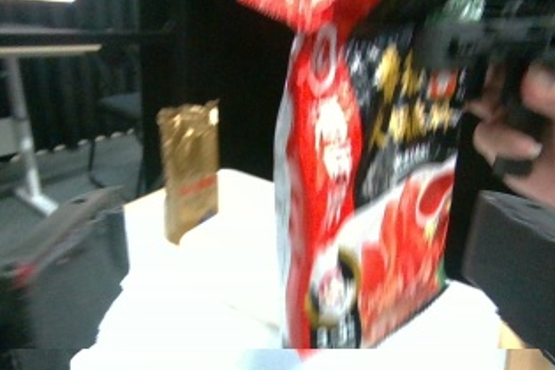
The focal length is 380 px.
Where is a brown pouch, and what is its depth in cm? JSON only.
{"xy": [189, 122], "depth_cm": 41.2}
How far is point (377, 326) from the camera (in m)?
0.220
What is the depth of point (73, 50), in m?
1.154
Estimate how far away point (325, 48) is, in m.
0.168
